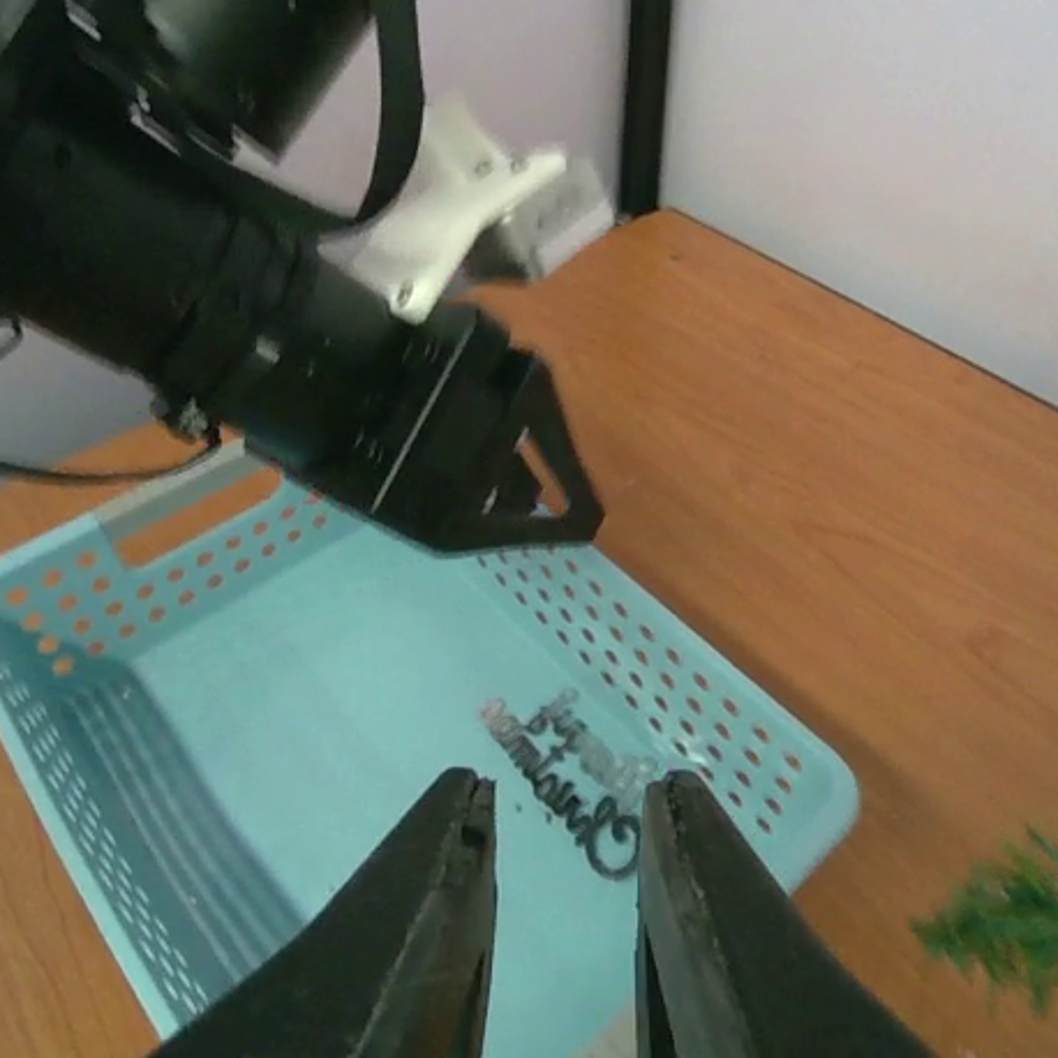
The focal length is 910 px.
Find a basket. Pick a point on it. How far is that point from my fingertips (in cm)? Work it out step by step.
Where the fingertips would meet: at (579, 807), depth ≈ 9.6 cm
Basket: at (225, 712), depth ≈ 40.8 cm
Ahead = object depth - fingertip depth = 40.8 - 9.6 = 31.2 cm
Right of the fingertips ≈ -15.6 cm
Down from the fingertips ≈ 6.4 cm
Total distance = √(ahead² + right² + down²) = √(31.2² + (-15.6)² + 6.4²) = 35.5 cm
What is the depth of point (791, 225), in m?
0.703
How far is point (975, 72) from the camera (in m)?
0.540
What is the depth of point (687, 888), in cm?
7.1
